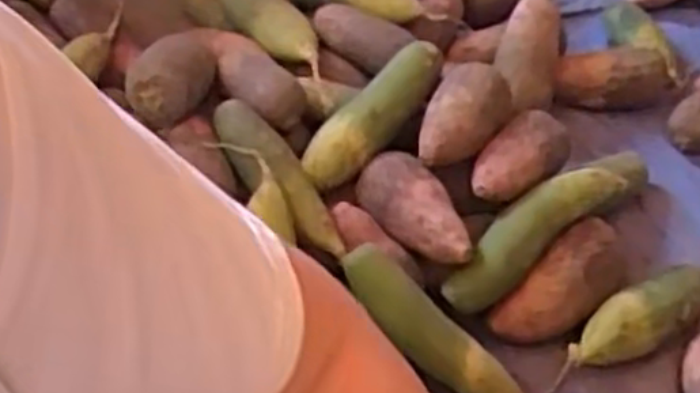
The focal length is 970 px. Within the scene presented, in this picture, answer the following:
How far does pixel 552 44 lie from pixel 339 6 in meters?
0.245

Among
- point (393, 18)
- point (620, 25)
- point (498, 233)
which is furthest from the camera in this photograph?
point (620, 25)

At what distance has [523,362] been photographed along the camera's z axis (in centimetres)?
95.0

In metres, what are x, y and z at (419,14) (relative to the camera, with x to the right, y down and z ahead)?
(0.077, -0.204, 1.083)

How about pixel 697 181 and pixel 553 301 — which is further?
pixel 697 181

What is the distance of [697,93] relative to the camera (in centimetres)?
115.1

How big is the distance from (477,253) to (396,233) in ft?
0.261

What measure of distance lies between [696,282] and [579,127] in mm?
247

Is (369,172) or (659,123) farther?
(659,123)

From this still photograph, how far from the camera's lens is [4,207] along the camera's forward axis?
0.682 ft

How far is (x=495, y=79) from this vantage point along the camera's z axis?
98.1 cm

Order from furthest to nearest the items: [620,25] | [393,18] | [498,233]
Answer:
[620,25] → [393,18] → [498,233]

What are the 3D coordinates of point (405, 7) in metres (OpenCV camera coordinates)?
(0.062, -0.212, 1.083)

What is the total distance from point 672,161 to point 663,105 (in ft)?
0.251

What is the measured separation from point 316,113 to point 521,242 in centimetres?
24.3

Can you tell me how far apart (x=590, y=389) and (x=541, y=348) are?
59mm

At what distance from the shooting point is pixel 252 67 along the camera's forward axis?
3.246ft

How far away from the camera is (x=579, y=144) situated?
113.5 centimetres

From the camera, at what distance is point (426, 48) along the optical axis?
3.248 feet

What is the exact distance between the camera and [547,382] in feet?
3.084

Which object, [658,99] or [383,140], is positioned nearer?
[383,140]

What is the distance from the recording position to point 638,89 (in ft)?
3.804

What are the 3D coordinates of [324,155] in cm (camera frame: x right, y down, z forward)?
(-2.5, -4.0, 94.8)
